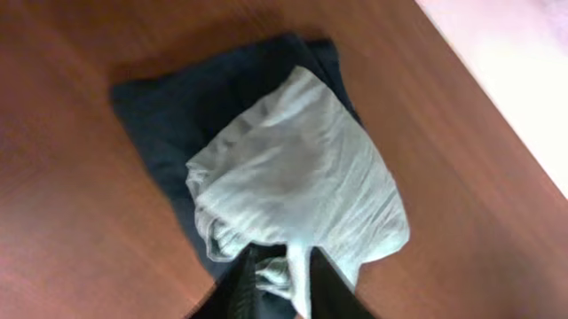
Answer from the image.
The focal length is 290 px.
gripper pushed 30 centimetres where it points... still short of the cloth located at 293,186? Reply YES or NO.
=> NO
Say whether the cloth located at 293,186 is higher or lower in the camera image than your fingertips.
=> In the camera image, the cloth located at 293,186 appears higher than the fingertips.
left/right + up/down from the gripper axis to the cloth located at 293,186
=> Go 0.8 centimetres right and 6.6 centimetres down.
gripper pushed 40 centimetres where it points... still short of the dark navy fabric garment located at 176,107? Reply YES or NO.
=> NO
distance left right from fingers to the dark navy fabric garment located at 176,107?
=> About 10.4 centimetres left.
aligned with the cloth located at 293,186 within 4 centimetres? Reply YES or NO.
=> NO
